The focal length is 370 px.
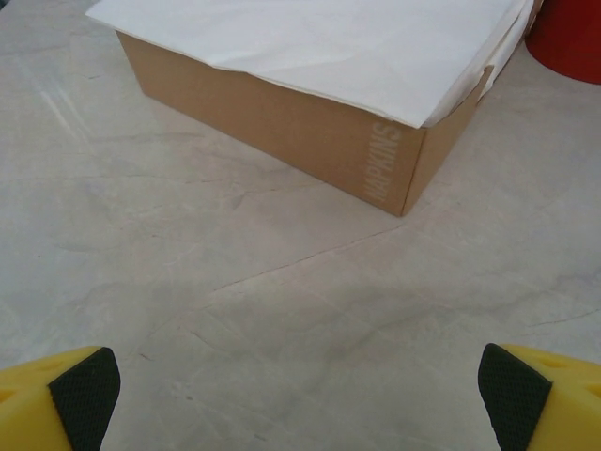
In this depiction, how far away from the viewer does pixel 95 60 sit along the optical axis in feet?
0.966

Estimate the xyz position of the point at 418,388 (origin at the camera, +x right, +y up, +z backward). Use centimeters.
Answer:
(4.8, -6.3, -14.2)

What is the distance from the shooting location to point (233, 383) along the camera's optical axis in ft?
0.482

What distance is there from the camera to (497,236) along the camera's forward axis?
17.9 cm

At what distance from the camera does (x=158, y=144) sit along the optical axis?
23.1 cm

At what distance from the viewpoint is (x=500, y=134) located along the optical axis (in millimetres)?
218

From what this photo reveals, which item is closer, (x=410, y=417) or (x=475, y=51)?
(x=410, y=417)

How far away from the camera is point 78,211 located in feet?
0.667

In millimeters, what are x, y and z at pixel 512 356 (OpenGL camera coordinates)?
(48, -29, -80)

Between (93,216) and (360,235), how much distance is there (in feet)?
0.473

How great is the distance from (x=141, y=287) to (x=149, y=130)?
0.115 meters

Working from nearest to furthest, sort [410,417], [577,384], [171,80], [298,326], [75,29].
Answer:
[577,384] → [410,417] → [298,326] → [171,80] → [75,29]

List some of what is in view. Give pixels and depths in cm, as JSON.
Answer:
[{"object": "napkin box", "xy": [282, 122], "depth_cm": 18.5}]

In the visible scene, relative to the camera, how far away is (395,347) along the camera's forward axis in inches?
5.95

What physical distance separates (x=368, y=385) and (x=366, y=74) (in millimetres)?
126

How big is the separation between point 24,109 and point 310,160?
21.9 cm

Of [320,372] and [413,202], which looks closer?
[320,372]

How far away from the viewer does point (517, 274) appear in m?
0.166
